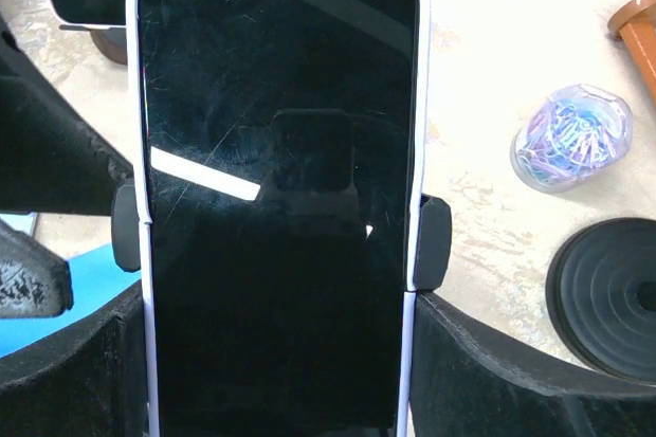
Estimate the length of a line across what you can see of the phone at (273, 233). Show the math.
Physical size ≈ 7.2 cm
Opposite edges: (140, 233), (416, 233)
Size in pixels = 416 − 140 = 276 px
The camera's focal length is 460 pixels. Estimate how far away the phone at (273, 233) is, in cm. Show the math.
Distance from the camera = focal length × physical size / size in pixels = 460 × 7.2 / 276 = 12.0 cm
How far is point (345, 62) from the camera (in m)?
0.114
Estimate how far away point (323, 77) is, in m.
0.114
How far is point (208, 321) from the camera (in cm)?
12.4
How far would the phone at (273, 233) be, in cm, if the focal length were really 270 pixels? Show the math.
Distance from the camera = focal length × physical size / size in pixels = 270 × 7.2 / 276 = 7.0 cm
